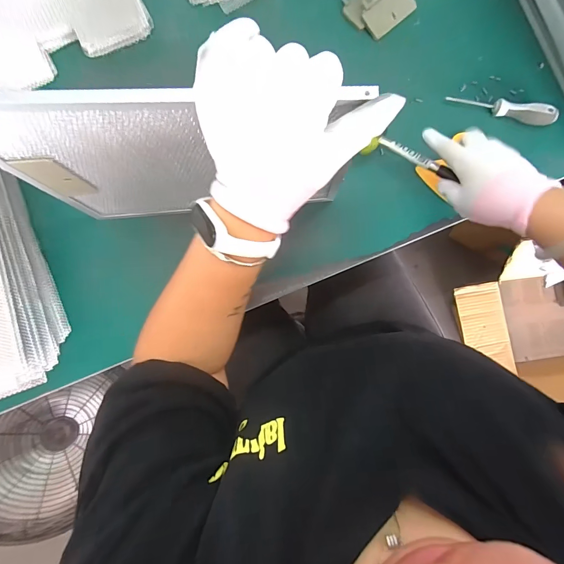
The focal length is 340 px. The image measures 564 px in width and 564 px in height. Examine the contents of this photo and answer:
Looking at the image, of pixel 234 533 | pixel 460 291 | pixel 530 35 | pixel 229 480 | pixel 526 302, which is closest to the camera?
pixel 234 533

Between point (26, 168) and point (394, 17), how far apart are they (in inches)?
21.13

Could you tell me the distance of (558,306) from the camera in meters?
0.99

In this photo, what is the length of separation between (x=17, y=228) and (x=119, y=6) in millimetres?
358

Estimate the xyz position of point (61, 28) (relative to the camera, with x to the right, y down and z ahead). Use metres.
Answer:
(-0.325, -0.375, 0.499)

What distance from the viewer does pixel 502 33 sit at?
492 mm

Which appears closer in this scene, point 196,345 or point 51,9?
point 196,345

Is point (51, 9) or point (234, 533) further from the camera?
point (51, 9)

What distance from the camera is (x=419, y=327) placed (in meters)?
0.59

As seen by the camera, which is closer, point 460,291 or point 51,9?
point 51,9

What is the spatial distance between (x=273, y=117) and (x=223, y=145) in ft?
0.14

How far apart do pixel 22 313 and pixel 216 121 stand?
343mm

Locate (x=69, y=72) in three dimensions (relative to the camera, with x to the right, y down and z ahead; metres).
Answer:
(-0.319, -0.316, 0.510)

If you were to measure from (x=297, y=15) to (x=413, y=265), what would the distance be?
3.055 ft

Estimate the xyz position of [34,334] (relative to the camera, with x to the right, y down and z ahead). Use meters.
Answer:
(-0.292, 0.061, 0.412)

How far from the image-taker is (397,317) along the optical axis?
596mm

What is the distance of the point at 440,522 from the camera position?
201mm

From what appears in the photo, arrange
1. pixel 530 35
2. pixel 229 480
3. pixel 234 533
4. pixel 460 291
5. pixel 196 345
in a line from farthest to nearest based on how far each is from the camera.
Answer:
pixel 460 291, pixel 530 35, pixel 196 345, pixel 229 480, pixel 234 533

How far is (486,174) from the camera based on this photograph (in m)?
0.35

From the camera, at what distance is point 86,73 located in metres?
0.51

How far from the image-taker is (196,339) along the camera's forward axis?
32.8cm

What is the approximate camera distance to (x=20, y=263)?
1.413 feet

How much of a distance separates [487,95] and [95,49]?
594 mm
